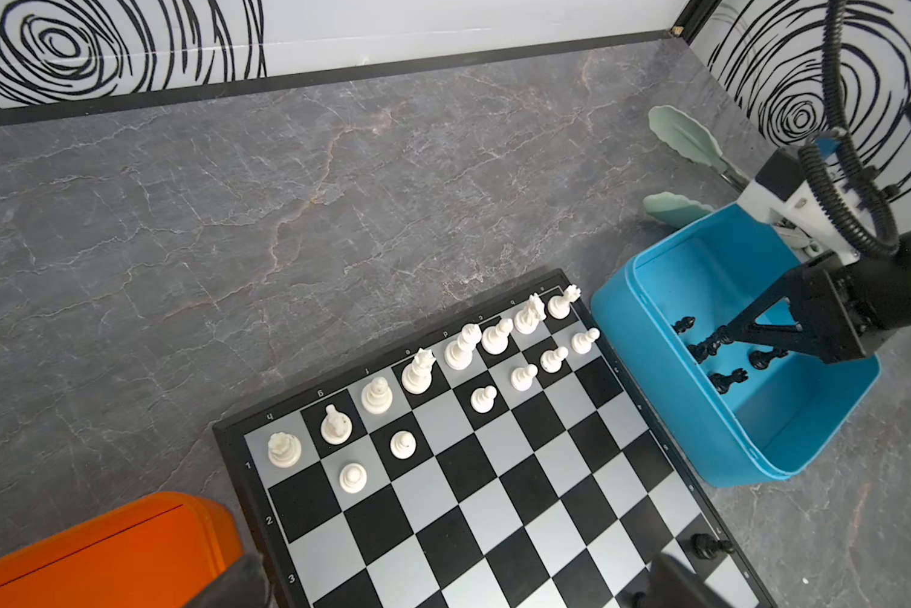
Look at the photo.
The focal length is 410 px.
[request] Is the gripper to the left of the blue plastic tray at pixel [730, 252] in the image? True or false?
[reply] True
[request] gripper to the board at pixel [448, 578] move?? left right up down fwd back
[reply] Left 0 cm, down 14 cm, forward 9 cm
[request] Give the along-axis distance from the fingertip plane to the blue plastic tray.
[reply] Roughly 34 cm
